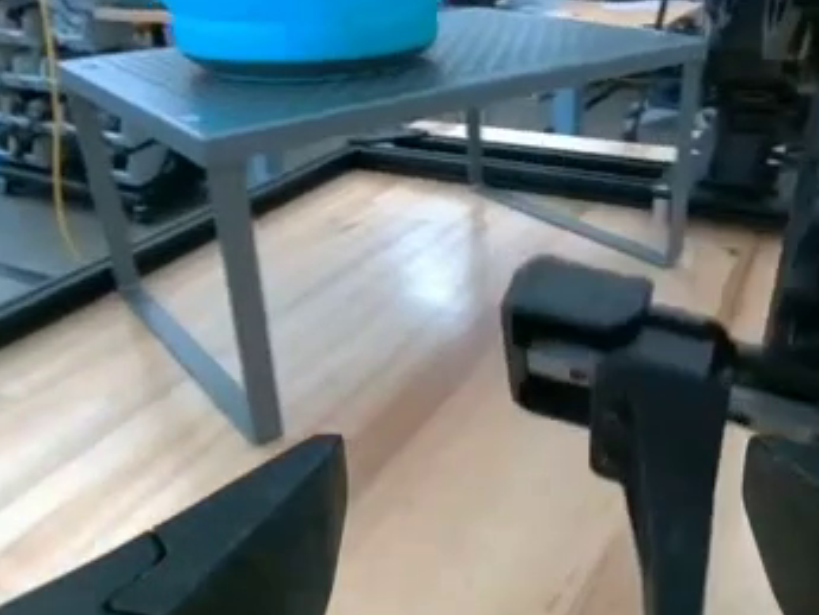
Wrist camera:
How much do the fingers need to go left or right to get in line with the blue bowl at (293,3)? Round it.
10cm left
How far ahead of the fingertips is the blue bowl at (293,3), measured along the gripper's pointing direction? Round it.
28cm
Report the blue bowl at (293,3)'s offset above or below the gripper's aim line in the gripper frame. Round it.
8cm up
